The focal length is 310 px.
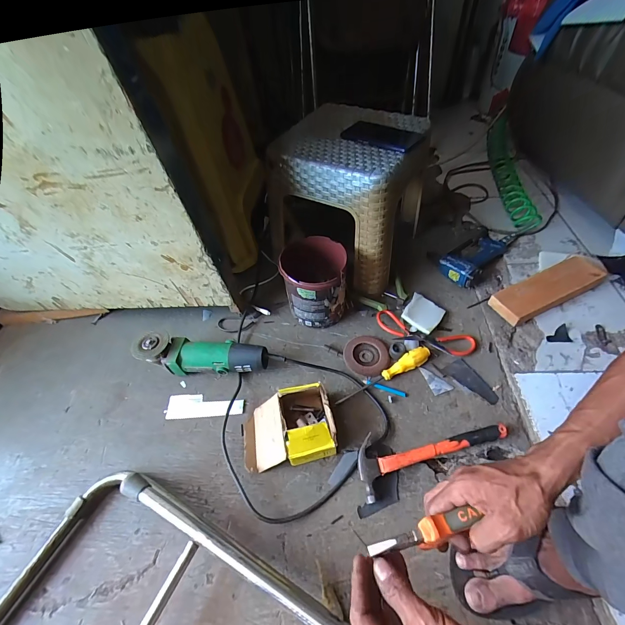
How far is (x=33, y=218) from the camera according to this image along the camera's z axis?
522mm

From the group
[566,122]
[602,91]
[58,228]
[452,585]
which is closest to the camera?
[452,585]

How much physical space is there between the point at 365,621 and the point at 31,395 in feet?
2.467

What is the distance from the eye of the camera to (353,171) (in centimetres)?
55.6

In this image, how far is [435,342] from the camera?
648 mm

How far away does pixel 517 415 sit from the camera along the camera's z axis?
560 mm

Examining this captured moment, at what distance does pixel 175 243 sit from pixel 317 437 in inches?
16.34

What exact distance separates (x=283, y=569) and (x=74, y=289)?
68.0cm

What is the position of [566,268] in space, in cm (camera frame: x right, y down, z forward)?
(57.9, -10.1, 70.0)

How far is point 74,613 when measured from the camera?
1.444 ft

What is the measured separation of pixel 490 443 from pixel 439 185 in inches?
31.45

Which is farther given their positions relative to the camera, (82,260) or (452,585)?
(82,260)

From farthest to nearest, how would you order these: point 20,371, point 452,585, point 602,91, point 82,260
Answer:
point 602,91
point 20,371
point 82,260
point 452,585

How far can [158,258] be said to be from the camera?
0.583 meters

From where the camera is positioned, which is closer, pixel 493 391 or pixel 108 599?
pixel 108 599

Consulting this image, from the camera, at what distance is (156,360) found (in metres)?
0.618

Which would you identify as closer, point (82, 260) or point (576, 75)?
point (82, 260)

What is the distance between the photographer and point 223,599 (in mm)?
433

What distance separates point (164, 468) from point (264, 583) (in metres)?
0.262

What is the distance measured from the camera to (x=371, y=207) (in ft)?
1.894

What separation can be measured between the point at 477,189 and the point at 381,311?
605 mm

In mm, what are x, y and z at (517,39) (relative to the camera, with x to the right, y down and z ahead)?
(823, -1100, 1237)

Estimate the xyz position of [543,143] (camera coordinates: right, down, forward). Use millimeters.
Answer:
(752, -553, 1003)
